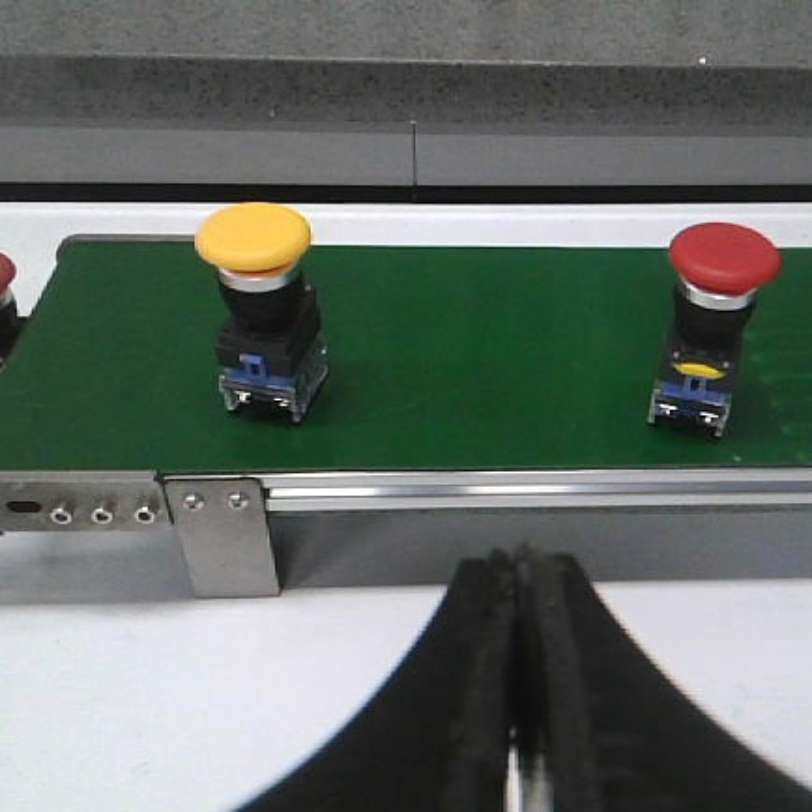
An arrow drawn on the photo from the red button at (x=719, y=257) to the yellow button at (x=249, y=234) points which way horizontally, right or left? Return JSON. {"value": "left"}
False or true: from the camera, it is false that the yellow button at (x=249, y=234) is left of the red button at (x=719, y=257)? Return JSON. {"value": "false"}
